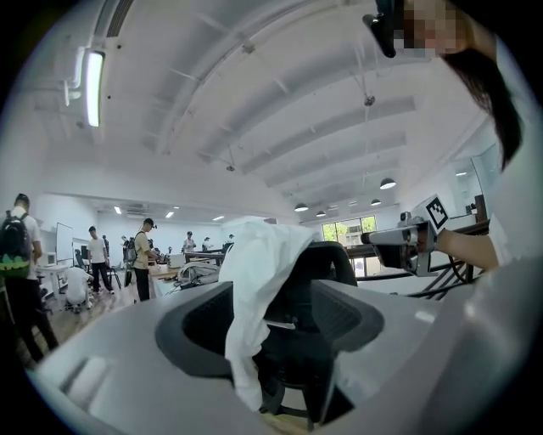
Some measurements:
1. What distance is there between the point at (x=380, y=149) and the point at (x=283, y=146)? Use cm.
About 325.2 centimeters.
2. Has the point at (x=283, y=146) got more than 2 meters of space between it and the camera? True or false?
True.
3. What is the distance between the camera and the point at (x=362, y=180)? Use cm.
About 465.5 centimeters.
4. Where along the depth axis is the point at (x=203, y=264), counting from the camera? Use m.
About 1.043 meters.
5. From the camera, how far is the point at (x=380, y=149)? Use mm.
About 3185 millimeters.
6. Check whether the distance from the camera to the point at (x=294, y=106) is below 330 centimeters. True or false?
True.
